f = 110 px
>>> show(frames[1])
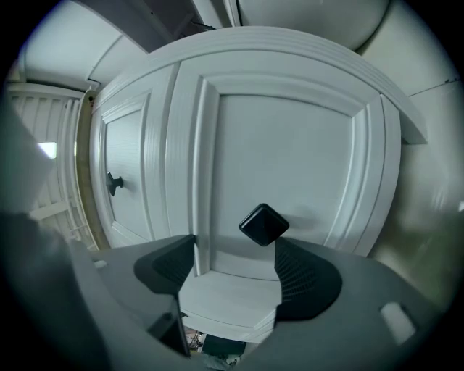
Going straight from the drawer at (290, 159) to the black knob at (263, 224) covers 2 inches.
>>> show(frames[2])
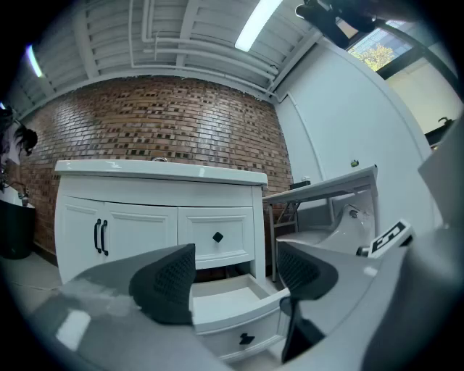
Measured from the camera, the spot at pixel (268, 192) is 43 inches away.
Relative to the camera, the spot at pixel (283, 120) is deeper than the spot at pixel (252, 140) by 9 inches.
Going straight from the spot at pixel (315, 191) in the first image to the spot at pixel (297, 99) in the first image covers 3 inches.
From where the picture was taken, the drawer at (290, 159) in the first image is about 3 inches away.
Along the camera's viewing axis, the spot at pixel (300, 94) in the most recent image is 44 inches out.
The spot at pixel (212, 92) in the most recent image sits 48 inches from the camera.
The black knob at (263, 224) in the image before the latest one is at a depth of 3 inches.
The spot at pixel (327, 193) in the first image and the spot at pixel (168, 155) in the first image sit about 5 inches from each other.
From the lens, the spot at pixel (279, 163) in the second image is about 49 inches away.
